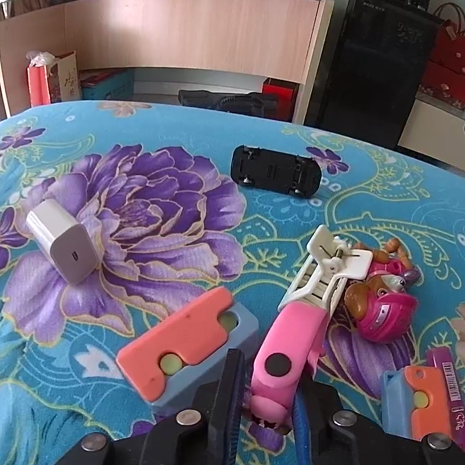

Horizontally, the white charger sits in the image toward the left.
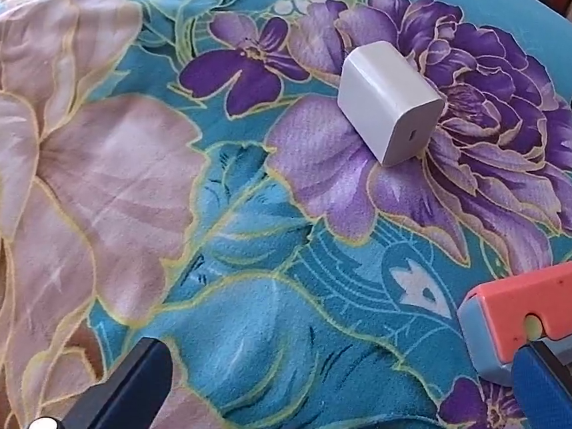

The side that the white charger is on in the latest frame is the right.
